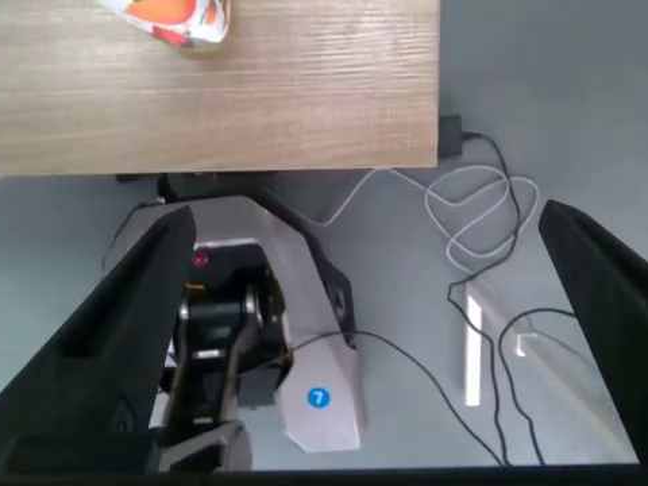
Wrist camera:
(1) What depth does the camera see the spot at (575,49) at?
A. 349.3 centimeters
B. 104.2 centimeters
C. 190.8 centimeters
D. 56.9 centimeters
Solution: B
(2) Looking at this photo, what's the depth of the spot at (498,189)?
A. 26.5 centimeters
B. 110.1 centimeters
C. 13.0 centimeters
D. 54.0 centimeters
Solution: B
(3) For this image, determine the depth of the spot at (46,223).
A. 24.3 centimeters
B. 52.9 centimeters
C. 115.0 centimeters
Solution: C
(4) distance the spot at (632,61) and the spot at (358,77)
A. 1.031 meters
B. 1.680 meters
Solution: A
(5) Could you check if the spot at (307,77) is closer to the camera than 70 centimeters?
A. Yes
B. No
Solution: A
